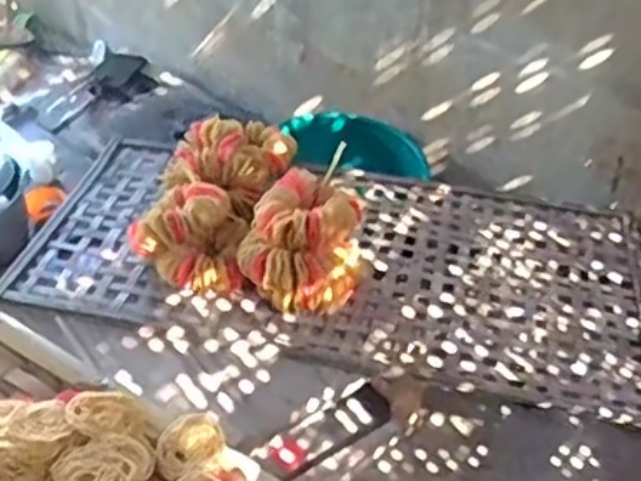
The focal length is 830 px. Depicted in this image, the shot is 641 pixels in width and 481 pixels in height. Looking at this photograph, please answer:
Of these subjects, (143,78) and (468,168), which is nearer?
(468,168)

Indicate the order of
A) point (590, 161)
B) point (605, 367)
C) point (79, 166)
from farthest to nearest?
point (79, 166) → point (590, 161) → point (605, 367)

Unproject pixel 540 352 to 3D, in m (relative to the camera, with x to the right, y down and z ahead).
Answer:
(0.391, 0.200, 1.476)

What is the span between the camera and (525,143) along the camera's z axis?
2.043 metres

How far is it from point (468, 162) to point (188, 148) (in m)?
0.793

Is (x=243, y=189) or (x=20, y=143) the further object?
(x=20, y=143)

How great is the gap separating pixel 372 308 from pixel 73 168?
1264 millimetres

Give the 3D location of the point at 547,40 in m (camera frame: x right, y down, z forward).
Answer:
(0.502, -0.442, 1.838)

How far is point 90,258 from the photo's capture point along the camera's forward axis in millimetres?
1671

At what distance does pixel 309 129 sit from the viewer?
6.880 ft

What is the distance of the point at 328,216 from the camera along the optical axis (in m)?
1.455

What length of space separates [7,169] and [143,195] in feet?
1.434

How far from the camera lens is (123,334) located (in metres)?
1.516

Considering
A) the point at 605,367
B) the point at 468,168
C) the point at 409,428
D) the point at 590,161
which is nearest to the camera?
the point at 605,367

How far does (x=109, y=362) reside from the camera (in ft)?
4.757

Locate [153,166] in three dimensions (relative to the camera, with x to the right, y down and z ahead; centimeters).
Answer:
(-38.6, -17.1, 192.3)

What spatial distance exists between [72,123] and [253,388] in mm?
1352

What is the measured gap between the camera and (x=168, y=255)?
5.108ft

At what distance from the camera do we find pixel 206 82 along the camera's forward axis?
2.727m

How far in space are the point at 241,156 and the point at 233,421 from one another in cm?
62.4

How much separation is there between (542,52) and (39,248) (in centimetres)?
117.3

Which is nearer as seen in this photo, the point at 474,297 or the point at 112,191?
the point at 474,297

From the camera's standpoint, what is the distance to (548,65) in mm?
1874
